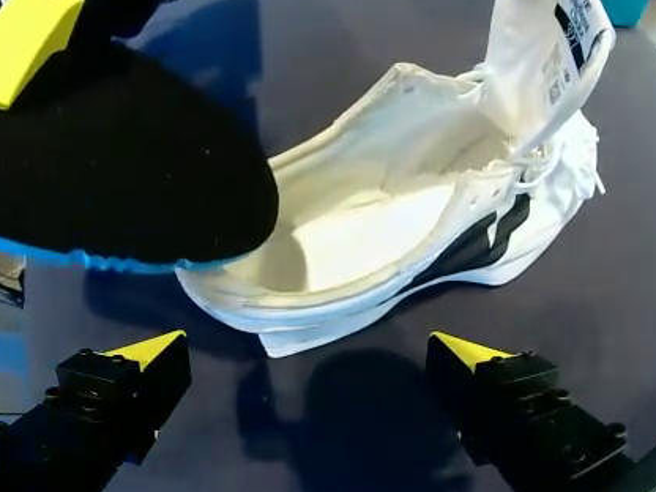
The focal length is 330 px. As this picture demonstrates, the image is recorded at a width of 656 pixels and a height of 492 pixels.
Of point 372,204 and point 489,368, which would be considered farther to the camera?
point 372,204

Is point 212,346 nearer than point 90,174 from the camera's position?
No

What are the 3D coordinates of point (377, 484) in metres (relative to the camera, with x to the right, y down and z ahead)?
(0.034, 0.154, 0.171)

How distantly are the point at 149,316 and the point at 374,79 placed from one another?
27.2cm

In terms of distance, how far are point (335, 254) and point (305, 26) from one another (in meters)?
0.268

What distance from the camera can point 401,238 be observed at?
0.615ft

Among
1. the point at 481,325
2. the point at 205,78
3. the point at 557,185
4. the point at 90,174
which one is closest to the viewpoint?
the point at 90,174

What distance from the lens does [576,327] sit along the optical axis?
0.187m

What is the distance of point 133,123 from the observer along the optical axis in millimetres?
69

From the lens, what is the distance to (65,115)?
56 mm

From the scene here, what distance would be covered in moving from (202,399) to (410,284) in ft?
0.515

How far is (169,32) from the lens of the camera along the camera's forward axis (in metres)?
0.331

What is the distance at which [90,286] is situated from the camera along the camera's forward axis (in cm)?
22.9

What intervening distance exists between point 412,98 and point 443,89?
16mm

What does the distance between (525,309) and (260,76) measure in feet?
0.980

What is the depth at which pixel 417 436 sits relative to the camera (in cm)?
18.0

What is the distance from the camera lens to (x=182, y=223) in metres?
0.073

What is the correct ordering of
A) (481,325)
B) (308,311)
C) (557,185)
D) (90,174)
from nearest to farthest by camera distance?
(90,174)
(308,311)
(557,185)
(481,325)

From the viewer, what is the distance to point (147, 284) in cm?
22.5

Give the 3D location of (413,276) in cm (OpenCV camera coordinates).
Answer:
(3.7, 1.3, 13.8)

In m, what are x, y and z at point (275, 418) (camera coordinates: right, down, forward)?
(-0.032, 0.112, 0.191)

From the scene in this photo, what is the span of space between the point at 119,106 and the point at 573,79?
0.482 ft

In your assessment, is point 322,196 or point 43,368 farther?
point 43,368
